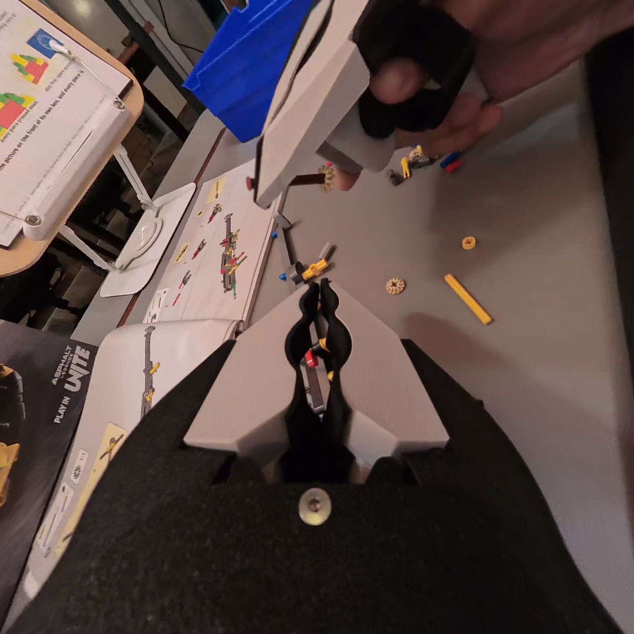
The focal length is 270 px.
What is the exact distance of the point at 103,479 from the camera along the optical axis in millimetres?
57

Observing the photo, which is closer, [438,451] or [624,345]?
[438,451]

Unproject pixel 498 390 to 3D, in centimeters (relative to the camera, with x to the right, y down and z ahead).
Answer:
(9.2, 3.7, 13.7)

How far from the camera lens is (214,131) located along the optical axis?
559mm

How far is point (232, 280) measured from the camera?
0.291 meters

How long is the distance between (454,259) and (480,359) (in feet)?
0.226

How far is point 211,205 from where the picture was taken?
15.99 inches

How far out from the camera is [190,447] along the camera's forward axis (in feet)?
0.211

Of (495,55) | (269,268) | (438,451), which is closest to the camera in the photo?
(438,451)

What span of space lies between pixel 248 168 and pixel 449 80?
348mm

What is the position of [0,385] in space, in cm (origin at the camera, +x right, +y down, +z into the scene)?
(-33.4, 7.2, 29.2)

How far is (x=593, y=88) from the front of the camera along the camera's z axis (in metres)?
0.172

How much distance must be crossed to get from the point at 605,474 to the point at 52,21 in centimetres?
66.7

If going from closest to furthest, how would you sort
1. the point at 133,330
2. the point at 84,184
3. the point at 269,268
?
the point at 269,268
the point at 133,330
the point at 84,184

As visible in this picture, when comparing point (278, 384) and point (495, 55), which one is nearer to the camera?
point (278, 384)

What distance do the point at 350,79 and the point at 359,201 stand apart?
0.156 meters

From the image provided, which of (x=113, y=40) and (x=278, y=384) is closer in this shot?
(x=278, y=384)

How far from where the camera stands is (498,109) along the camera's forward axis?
0.154 m

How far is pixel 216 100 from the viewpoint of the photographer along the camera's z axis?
1.285 feet

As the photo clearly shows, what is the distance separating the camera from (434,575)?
0.042m

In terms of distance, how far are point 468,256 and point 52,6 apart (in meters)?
5.206

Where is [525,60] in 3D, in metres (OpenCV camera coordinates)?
(0.112, -0.138, 0.145)

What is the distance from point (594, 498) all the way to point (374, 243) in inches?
7.30
